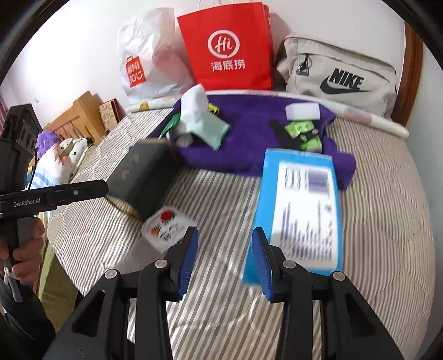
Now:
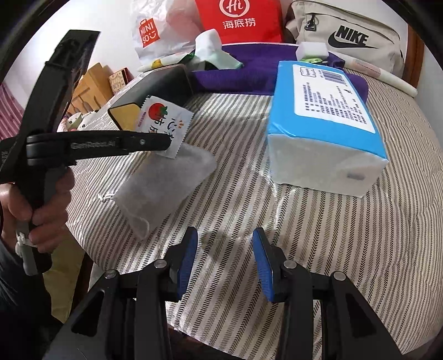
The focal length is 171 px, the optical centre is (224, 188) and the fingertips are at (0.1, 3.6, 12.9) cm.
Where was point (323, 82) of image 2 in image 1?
[305, 198]
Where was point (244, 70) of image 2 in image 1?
[231, 151]
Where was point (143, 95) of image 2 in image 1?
[134, 190]
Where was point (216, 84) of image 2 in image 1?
[202, 163]
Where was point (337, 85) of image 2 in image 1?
[318, 200]
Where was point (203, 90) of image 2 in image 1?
[190, 165]
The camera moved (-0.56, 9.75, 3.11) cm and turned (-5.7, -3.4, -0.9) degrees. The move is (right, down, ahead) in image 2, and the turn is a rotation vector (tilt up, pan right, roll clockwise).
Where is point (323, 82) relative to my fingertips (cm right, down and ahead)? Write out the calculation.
Match in image 1: (305, 198)
Lens distortion: too large to triangulate
Depth by eye ≈ 12.0 cm
Right of the camera ≈ 9.5 cm
Down from the camera ≈ -10.2 cm
Offset = (right, down, depth) - fingertips = (9.5, -10.2, 12.0) - (0.1, 3.6, 12.9) = (9.4, -13.8, -0.9) cm
Between the fingers? no
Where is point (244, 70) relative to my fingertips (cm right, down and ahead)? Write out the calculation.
Match in image 1: (231, 151)
Lens distortion: too large to triangulate
Depth by eye ≈ 20.3 cm
Right of the camera ≈ 2.9 cm
Down from the camera ≈ -17.0 cm
Offset = (right, down, depth) - fingertips = (2.9, -17.0, 20.3) - (0.1, 3.6, 12.9) = (2.8, -20.6, 7.4) cm
Between the fingers? no
